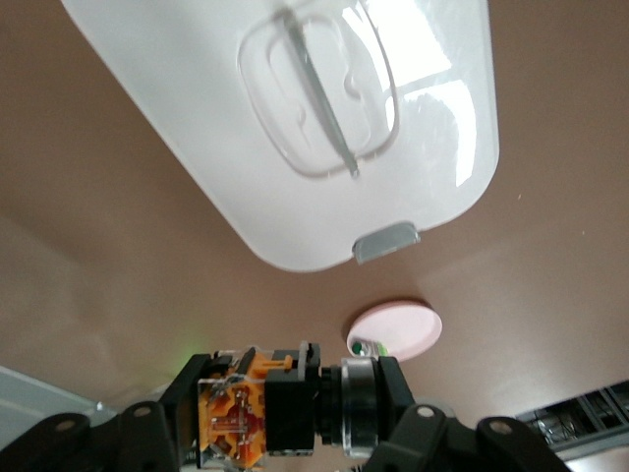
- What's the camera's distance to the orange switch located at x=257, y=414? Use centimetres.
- Roughly 13 cm.
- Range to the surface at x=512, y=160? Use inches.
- Somewhere near 20 in.
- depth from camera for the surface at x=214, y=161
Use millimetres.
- It's about 291 mm away.
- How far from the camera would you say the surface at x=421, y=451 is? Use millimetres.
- Around 89 mm.
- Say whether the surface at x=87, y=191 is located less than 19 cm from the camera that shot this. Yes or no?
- no
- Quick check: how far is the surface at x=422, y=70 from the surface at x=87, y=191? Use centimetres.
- Close to 41 cm.
